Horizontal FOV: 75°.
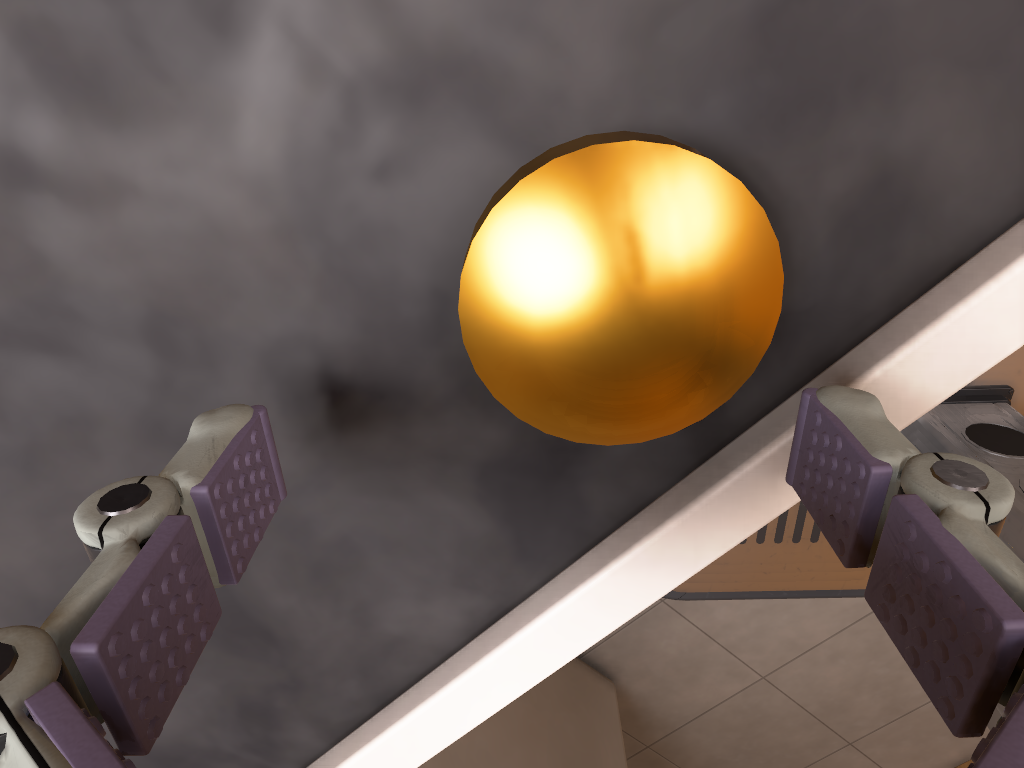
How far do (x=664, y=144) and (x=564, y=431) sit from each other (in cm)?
6.1

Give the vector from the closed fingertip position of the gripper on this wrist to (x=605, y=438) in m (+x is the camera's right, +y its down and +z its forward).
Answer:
(0.016, 0.000, 0.006)

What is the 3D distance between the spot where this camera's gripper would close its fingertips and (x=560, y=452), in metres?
0.025

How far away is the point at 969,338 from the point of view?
5.33 inches

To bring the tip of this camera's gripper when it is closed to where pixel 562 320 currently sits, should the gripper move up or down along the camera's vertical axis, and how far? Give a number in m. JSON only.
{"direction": "up", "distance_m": 0.023}

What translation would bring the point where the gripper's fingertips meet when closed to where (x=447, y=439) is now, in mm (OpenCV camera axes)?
(-20, 2, 22)

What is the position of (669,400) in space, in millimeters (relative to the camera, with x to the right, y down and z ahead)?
(32, 3, 135)

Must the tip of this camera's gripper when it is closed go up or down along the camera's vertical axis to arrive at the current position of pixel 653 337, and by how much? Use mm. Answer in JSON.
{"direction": "up", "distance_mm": 20}

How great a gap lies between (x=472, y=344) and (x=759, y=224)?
0.059 m

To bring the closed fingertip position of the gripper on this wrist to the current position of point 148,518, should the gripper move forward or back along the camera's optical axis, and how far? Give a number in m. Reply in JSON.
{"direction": "back", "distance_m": 0.037}

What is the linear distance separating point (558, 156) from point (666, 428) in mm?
61

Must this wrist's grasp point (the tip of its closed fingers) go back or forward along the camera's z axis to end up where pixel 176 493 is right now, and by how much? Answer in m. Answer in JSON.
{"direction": "back", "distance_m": 0.030}

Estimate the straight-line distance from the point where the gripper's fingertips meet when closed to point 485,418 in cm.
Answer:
2.2

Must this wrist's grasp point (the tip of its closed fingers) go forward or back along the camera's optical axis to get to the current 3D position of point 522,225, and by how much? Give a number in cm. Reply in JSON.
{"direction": "back", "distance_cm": 1.8}

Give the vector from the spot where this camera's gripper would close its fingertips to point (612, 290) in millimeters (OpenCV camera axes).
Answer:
(14, -29, -18)

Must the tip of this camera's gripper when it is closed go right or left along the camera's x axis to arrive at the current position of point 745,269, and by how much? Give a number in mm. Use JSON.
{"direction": "right", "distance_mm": 39}

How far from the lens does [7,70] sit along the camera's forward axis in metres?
0.124

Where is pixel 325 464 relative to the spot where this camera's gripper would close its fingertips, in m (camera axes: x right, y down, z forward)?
(-0.050, 0.008, 0.026)

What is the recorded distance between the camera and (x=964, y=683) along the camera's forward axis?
0.289ft

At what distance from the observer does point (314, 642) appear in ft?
0.640
